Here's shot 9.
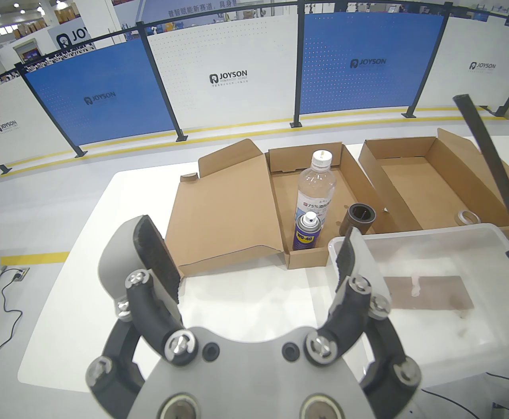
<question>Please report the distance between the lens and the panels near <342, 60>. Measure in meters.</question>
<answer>1.91</answer>
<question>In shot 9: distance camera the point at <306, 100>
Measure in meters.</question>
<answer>2.23</answer>
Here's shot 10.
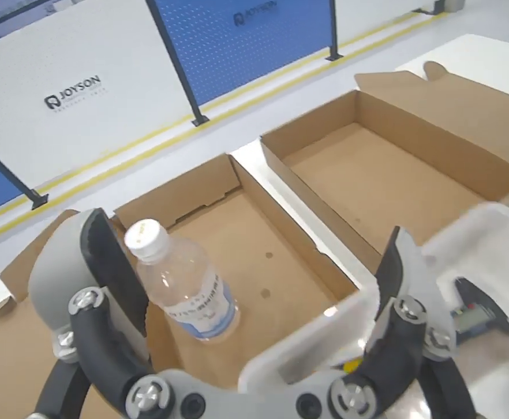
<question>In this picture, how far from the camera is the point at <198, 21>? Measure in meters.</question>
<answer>2.03</answer>
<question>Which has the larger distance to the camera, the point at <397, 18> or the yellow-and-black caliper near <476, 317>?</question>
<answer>point at <397, 18></answer>
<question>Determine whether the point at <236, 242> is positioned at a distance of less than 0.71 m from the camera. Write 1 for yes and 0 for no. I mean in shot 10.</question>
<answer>1</answer>
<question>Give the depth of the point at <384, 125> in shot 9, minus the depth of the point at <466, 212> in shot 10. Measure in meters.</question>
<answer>1.83</answer>
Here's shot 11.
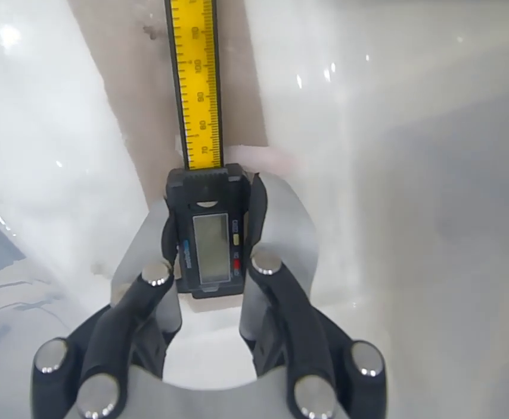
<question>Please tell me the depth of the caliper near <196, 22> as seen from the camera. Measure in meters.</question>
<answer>0.08</answer>
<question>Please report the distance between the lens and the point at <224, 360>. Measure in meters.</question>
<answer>0.21</answer>
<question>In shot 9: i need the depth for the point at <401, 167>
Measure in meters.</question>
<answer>0.53</answer>
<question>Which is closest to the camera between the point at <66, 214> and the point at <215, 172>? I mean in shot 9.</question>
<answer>point at <215, 172></answer>
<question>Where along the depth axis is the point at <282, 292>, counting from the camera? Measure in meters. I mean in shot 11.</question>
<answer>0.08</answer>
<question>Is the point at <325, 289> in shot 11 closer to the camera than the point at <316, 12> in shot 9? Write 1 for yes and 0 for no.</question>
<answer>1</answer>
